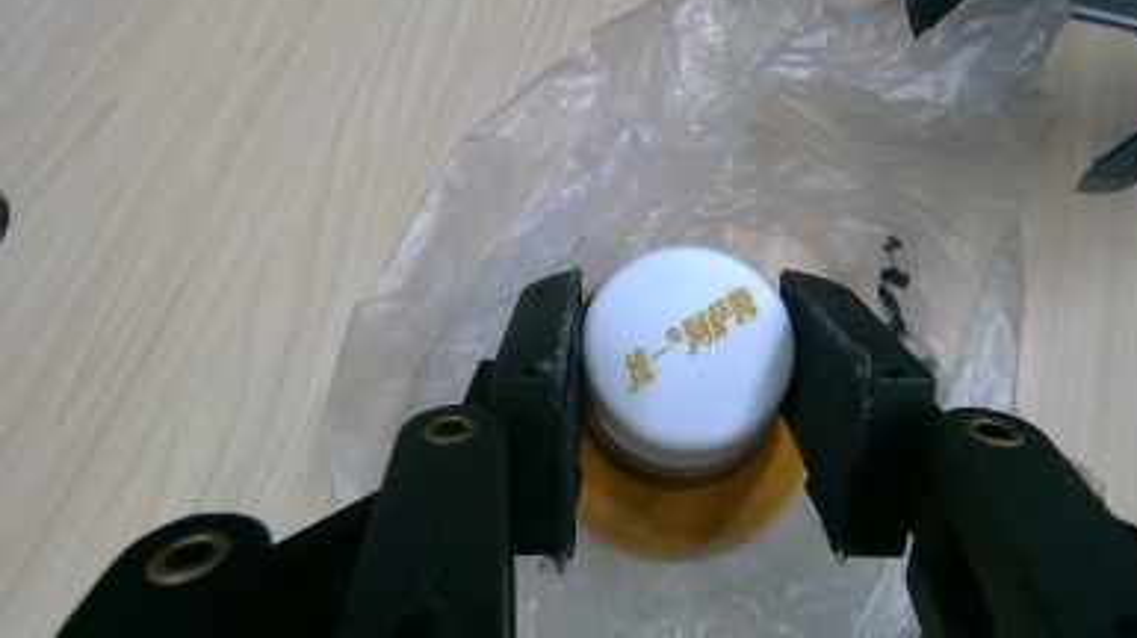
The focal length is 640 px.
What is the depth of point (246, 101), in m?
0.307
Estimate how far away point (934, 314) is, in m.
0.226
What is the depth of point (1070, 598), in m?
0.050
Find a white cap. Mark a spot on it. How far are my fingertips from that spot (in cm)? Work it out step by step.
Where the fingertips would meet: at (680, 326), depth ≈ 11.4 cm
White cap: at (680, 352), depth ≈ 9.2 cm
Ahead = object depth - fingertip depth = 9.2 - 11.4 = -2.2 cm
Right of the fingertips ≈ -0.2 cm
Down from the fingertips ≈ 0.2 cm
Straight-line distance = √(ahead² + right² + down²) = √((-2.2)² + (-0.2)² + 0.2²) = 2.2 cm
